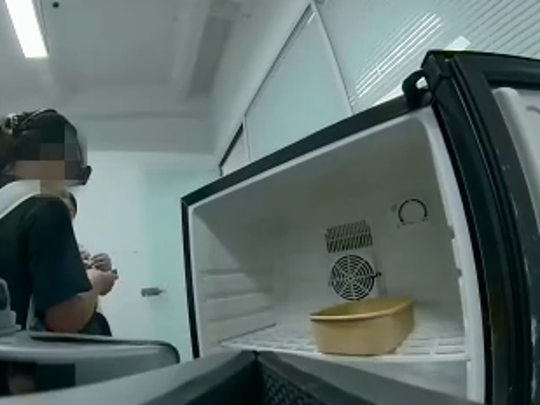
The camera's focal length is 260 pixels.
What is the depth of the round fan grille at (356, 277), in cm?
46.6
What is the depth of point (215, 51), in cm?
243.3
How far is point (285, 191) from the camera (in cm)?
38.7
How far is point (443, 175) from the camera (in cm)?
20.5
